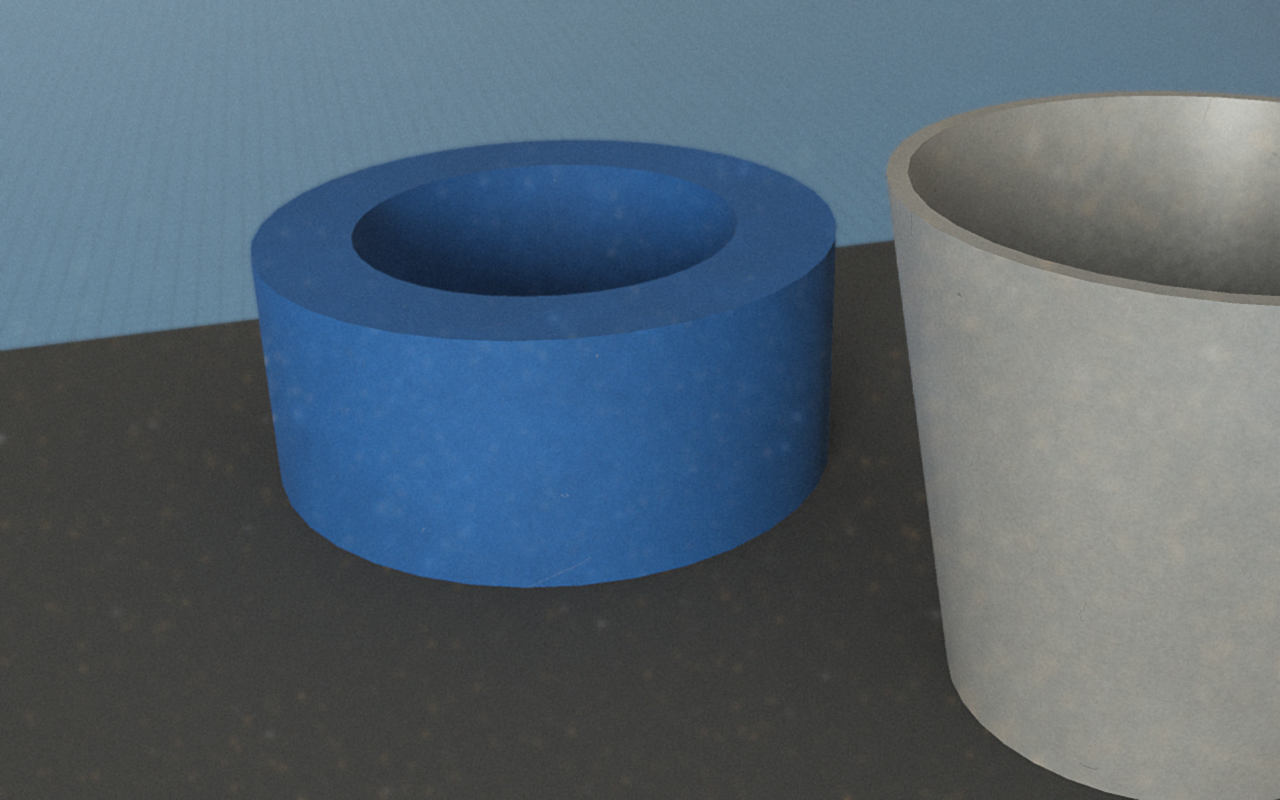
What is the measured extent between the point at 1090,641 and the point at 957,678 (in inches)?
1.46

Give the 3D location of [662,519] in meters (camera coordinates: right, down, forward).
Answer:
(0.004, 0.021, 0.275)

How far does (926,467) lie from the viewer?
23.0 centimetres

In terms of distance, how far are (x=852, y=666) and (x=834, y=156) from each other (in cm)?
245.6

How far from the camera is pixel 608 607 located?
270 mm

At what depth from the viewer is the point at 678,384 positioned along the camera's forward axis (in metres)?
0.265

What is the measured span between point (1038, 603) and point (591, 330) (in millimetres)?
87

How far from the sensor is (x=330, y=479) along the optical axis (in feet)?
0.930

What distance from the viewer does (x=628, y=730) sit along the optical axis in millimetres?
239

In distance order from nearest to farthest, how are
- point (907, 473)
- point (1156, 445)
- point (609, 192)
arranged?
point (1156, 445) → point (907, 473) → point (609, 192)

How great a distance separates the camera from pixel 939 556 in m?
0.236

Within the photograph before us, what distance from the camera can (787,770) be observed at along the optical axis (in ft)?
0.754

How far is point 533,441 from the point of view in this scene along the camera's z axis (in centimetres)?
26.3

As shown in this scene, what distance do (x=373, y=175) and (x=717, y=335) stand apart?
0.108 meters

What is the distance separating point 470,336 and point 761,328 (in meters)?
0.052

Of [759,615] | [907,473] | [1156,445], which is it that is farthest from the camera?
[907,473]

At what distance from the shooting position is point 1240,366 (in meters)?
0.178

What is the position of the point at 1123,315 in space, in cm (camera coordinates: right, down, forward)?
(5.6, -1.0, 18.1)

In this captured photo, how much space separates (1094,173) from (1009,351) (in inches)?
2.88

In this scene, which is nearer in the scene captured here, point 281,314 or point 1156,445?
point 1156,445

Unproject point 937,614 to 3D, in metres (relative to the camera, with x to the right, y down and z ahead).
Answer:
(0.051, 0.037, 0.266)
